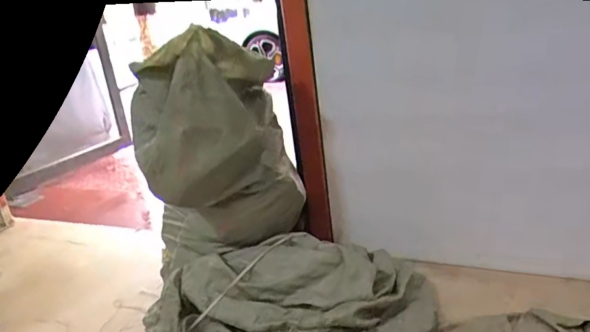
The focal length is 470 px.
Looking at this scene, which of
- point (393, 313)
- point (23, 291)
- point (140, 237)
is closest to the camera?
point (393, 313)

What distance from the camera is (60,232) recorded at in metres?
1.985

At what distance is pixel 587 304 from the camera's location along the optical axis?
126.4cm

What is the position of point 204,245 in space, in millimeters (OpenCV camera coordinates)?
(-279, 243, 1439)

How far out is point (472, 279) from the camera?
1.407 metres

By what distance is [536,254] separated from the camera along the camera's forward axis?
1413 mm

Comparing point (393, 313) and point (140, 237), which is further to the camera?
point (140, 237)

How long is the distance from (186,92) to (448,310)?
85.8 cm

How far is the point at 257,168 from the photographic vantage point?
1.308 m

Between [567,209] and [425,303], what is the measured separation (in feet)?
1.591

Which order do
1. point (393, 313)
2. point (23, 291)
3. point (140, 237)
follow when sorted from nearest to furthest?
point (393, 313)
point (23, 291)
point (140, 237)

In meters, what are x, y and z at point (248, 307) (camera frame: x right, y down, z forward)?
(-0.121, 0.364, 1.206)

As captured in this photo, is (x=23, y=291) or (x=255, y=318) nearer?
(x=255, y=318)

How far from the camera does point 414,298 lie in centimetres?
121.8

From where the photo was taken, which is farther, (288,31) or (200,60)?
(288,31)

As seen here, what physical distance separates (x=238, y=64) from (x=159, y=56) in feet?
0.593

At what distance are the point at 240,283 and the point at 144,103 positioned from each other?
51.2 cm

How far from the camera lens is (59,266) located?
1.714 meters

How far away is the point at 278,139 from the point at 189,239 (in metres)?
0.415

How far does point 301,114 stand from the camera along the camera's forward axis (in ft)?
4.594

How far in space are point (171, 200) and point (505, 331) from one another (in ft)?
2.946

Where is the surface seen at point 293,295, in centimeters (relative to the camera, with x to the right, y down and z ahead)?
(-0.4, 33.4, 120.5)

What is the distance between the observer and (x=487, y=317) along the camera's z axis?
1206mm
